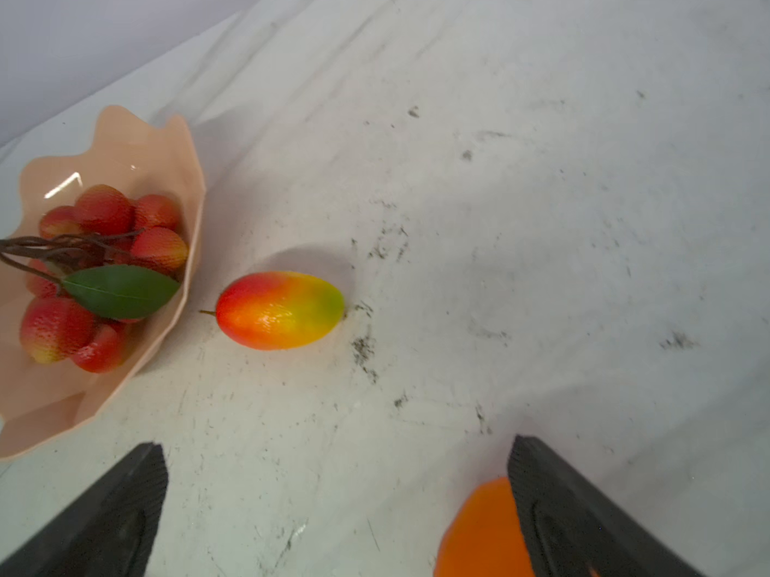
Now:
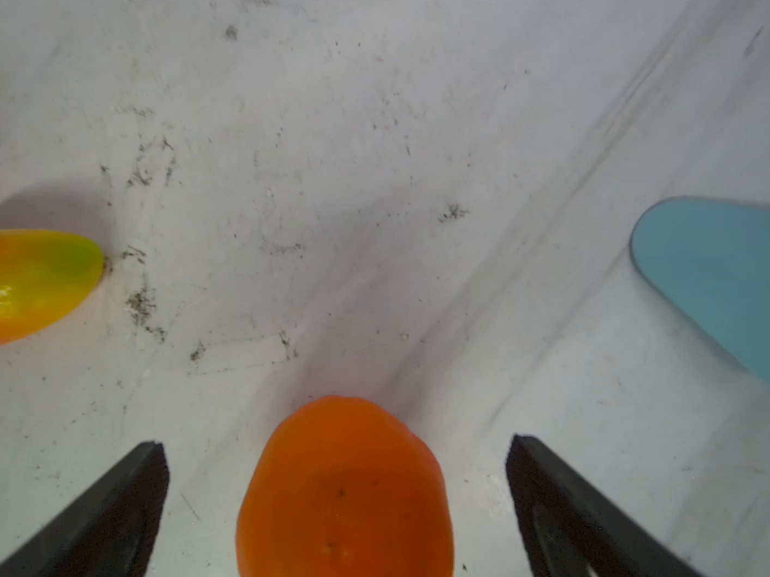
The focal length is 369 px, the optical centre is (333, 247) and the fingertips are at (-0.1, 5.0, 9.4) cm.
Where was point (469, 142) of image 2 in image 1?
[703, 276]
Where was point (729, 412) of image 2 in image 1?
out of view
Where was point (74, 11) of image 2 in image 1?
[353, 132]
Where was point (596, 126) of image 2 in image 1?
out of view
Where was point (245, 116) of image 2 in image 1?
[470, 219]
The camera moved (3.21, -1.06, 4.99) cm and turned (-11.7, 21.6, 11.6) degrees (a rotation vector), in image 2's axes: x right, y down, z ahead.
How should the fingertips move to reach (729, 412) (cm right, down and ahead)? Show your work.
In image 1: out of view, so can't triangulate
Depth ≈ 15.6 cm
Right of the camera ≈ 16.8 cm
Down from the camera ≈ 6.6 cm
Offset = (right, down, depth) − fingertips = (16.8, 6.6, 15.6) − (-0.1, 5.0, 9.4) = (16.9, 1.6, 6.2) cm
If I closed now, would that point be between the fingertips? no
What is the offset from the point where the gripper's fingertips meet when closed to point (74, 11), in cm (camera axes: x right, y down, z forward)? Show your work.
In image 1: (353, 132)
Lens distortion: small
Without the rotation = (353, 132) rotated by (11.7, -21.6, -11.6) degrees = (168, 44)
Parallax in x = 168 − 74 = 94 px
Pixels from centre = 168 − 333 = -165 px
Depth = (focal length × move right − pixels from centre × move ahead) / parallax = (369 × 3.21 − (-165) × 4.99) / 94 = (1184.49 − (-823.35)) / 94 = 2007.84 / 94 = 21.4 cm
Right of the camera ≈ -15.1 cm
Down from the camera ≈ -12.9 cm
Offset = (right, down, depth) − fingertips = (-15.1, -12.9, 21.4) − (-0.1, 5.0, 9.4) = (-15.0, -17.9, 12.0) cm
If I closed now, would that point be between the fingertips? no
